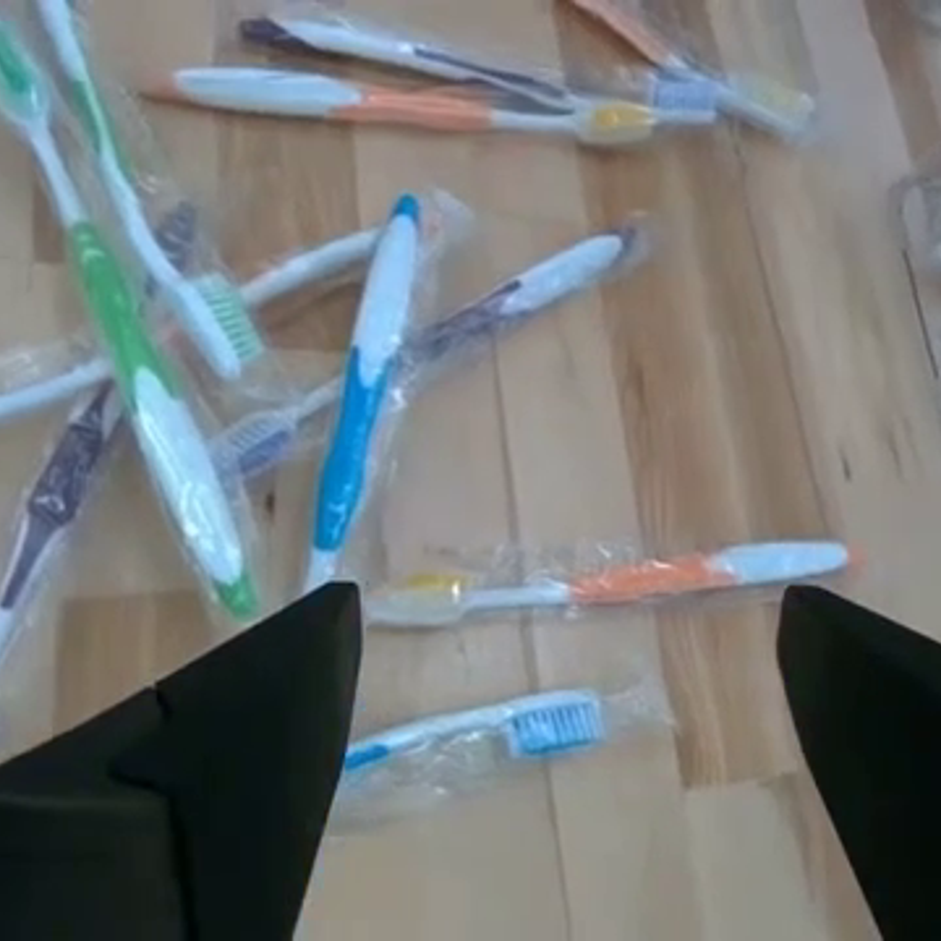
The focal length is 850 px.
**Question:** How far does the hand need to go straight ahead to be even with the blue-accented toothbrush at pixel (382, 309)?
**Answer:** About 160 mm, forward only.

**Question:** How much should the hand move in the plane at right angles to the fingers to point right at the blue-accented toothbrush at pixel (382, 309)?
**Answer:** About 44 mm to the left and 12 mm up.

